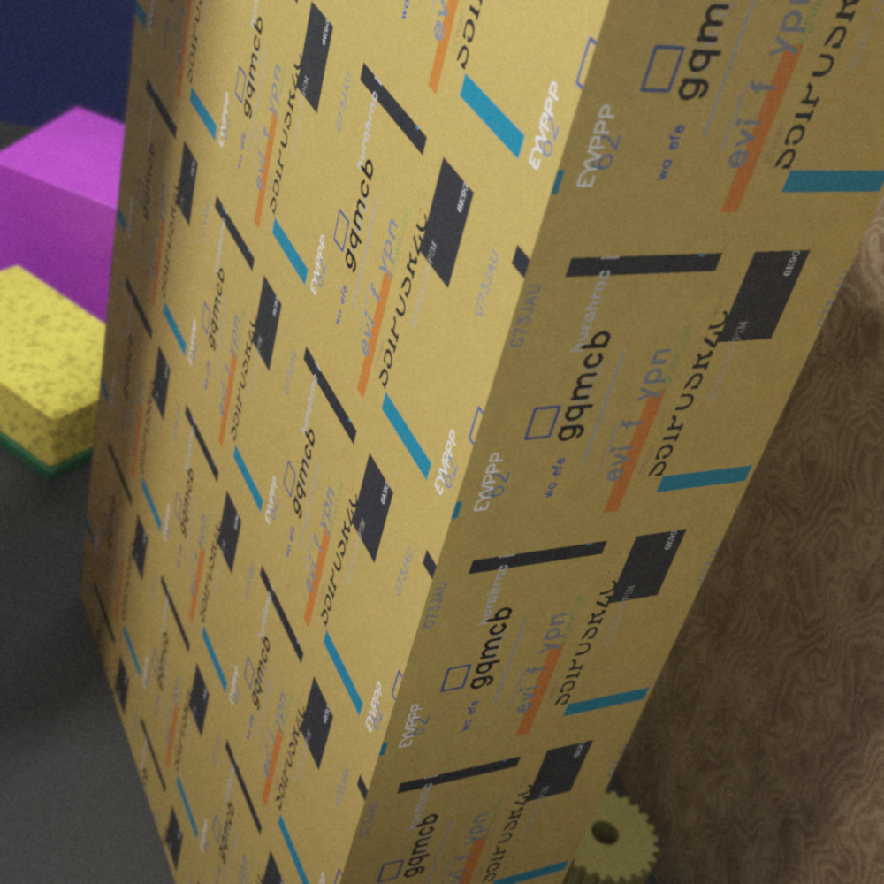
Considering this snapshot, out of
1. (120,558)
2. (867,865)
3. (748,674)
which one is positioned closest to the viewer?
(867,865)

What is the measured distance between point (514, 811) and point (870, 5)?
6.80 inches

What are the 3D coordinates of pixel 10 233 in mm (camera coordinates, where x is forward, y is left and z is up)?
(574, 181, 87)

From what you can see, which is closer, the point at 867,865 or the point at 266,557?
the point at 266,557

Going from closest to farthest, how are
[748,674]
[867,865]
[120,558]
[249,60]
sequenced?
[249,60], [867,865], [748,674], [120,558]

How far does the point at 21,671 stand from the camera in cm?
43.2

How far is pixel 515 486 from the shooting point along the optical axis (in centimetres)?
21.7

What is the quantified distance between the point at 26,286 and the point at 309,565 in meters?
0.317

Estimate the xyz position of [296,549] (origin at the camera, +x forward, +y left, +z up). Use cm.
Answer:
(27.7, 2.9, -2.2)

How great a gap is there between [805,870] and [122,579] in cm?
20.8

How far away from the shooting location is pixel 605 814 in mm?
414

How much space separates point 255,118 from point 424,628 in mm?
111

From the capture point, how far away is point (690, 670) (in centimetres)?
41.0

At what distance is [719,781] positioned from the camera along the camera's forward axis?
390mm

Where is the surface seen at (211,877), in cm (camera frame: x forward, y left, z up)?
(35.2, 5.9, -11.2)

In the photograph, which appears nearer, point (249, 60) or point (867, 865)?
point (249, 60)

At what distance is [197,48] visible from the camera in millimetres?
303

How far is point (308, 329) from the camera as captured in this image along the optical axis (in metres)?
0.260

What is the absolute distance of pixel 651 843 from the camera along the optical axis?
41.0 cm

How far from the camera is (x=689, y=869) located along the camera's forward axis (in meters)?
0.404

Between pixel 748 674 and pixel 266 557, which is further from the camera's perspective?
pixel 748 674

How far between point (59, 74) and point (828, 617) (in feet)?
6.913

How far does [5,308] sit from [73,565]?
116 mm
